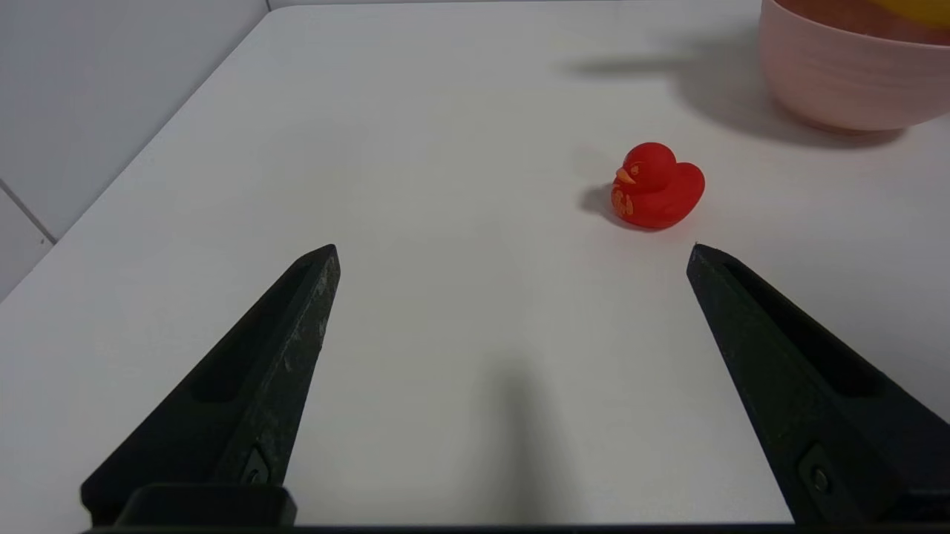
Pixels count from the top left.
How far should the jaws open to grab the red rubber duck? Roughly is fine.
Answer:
roughly 42 millimetres
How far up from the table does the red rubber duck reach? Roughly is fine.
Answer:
roughly 32 millimetres
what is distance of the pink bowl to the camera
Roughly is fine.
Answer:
roughly 282 millimetres
